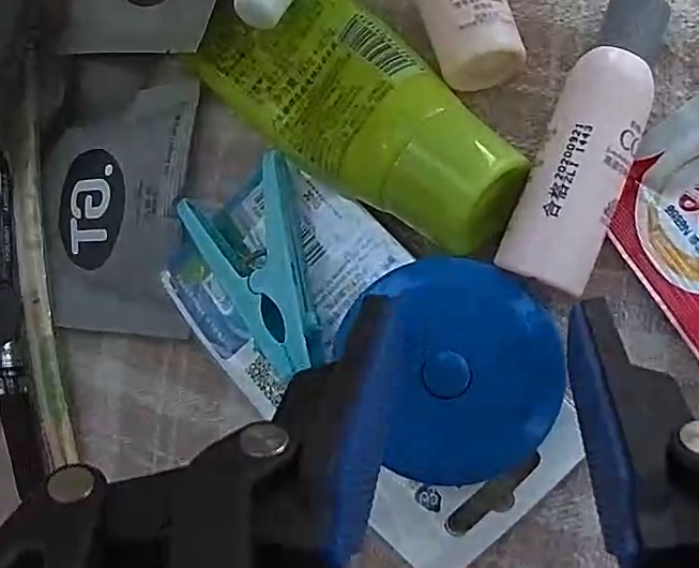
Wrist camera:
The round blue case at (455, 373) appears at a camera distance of 13.1cm.
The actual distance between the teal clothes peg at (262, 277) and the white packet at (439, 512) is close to 6.8cm.
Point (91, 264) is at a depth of 19.1cm.
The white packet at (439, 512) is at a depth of 15.1cm.
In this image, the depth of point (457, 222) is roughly 13.2cm.
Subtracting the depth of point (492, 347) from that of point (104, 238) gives 5.8cm.
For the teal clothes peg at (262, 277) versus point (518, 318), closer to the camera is point (518, 318).
